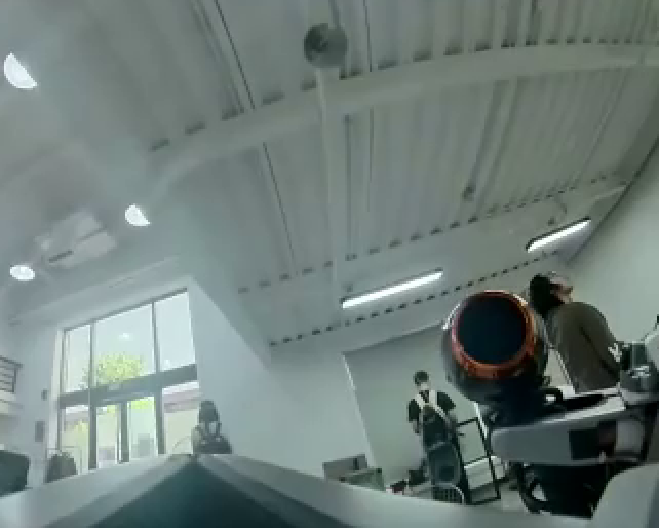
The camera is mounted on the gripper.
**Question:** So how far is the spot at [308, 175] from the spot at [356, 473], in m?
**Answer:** 3.43m

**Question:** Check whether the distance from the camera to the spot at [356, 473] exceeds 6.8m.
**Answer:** no

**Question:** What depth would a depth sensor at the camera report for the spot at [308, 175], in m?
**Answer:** 2.25m

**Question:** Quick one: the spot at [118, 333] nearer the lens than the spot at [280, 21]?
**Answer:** no

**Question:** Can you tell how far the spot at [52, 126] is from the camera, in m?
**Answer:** 2.85m

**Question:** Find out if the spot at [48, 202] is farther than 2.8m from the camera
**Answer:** yes

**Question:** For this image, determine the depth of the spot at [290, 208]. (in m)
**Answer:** 2.45m

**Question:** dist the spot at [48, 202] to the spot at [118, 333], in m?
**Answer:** 3.10m

